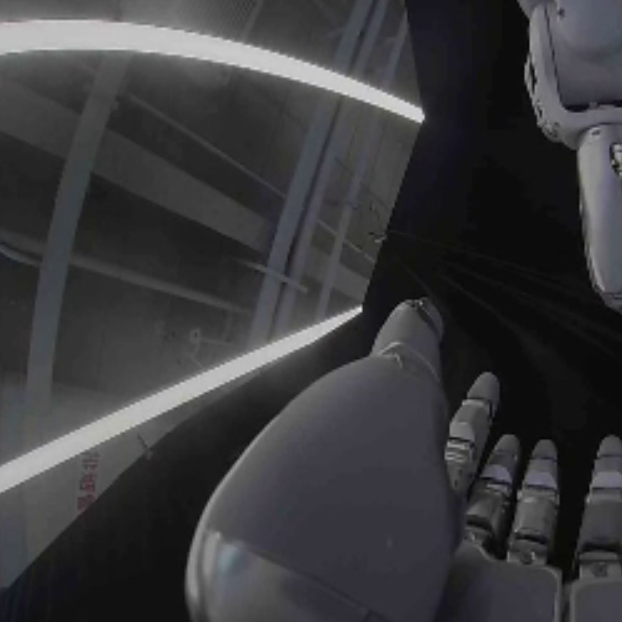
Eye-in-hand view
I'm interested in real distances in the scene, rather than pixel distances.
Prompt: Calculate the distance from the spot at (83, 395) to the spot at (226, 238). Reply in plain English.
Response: The distance is about 1.41 m.

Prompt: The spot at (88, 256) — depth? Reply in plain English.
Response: Approximately 2.03 m.

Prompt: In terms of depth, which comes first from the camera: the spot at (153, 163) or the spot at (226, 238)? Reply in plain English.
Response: The closer one is the spot at (153, 163).

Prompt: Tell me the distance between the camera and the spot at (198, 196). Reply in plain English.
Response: I'd estimate 2.32 m.

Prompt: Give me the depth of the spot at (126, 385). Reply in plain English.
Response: I'd estimate 2.37 m.

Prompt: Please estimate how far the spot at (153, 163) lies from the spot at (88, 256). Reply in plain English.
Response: Approximately 0.64 m.

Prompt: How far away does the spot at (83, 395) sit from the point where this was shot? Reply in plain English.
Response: Close to 2.23 m.

